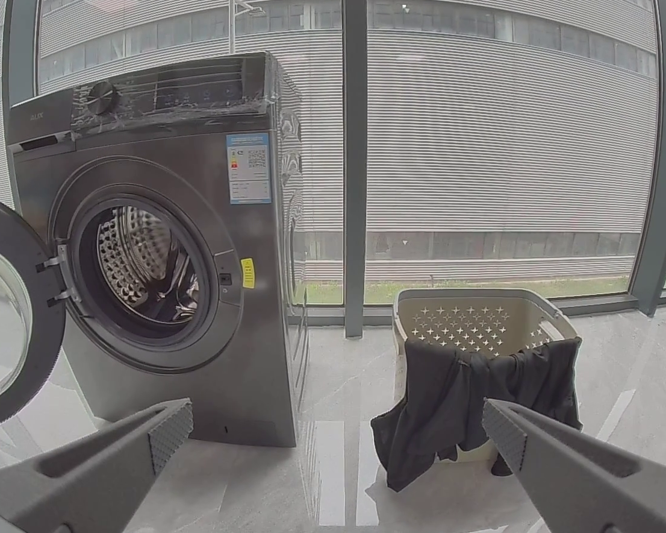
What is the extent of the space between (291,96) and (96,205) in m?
0.45

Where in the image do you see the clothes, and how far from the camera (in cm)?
[461, 398], 50.7 cm

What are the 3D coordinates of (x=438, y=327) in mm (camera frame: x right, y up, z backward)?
(272, -158, -783)

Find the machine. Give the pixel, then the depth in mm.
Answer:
[161,240], 625 mm

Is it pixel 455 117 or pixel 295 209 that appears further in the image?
pixel 455 117

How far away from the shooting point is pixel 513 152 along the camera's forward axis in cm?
105.1

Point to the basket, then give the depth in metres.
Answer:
(485, 321), 0.767 metres

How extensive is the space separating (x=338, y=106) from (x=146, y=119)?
725 millimetres

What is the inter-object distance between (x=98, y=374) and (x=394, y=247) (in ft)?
3.44

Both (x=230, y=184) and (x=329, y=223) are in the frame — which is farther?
(x=329, y=223)

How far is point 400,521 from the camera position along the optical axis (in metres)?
0.53

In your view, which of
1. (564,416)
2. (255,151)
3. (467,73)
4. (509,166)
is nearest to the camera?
(255,151)

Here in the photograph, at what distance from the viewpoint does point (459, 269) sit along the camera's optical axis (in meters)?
1.24

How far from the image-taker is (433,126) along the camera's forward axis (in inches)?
40.49

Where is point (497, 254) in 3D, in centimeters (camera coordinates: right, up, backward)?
(68.1, 4.5, -120.8)

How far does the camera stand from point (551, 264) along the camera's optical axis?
1.22 m

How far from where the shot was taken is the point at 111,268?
25.38 inches

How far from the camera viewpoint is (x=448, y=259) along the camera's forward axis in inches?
48.02

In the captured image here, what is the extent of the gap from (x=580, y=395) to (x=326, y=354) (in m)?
0.85

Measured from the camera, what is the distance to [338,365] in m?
1.02
